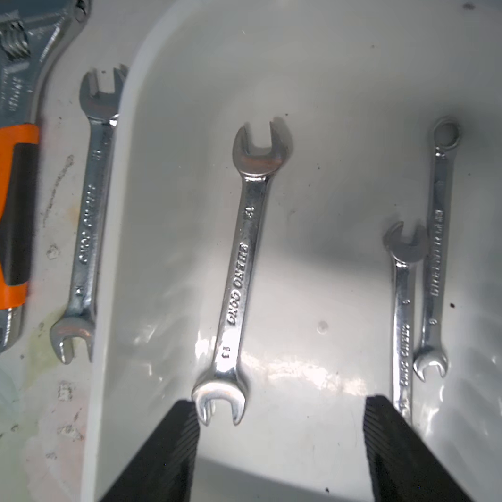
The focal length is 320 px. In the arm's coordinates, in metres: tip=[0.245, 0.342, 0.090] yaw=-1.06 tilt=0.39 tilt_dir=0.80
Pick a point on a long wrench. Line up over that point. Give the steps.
Long wrench: at (246, 258)
Spot straight below the gripper: (288, 316)
Error right in the image ≈ -0.023 m
Error up in the image ≈ 0.029 m
Image right, in the arm's axes = (cos(yaw), sin(yaw)) = (cos(-1.06), sin(-1.06)) = (0.489, -0.872)
Image up, in the arm's axes = (-sin(yaw), cos(yaw)) = (0.872, 0.489)
Move = error right * image right + error up * image up = -0.023 * (0.489, -0.872) + 0.029 * (0.872, 0.489) = (0.014, 0.034) m
Target = tip + move = (0.245, 0.342) + (0.014, 0.034) = (0.259, 0.376) m
Length of the move = sqrt(0.014^2 + 0.034^2) = 0.037 m
Lined up before moving (within 0.02 m)? 0.037 >= 0.02, so no
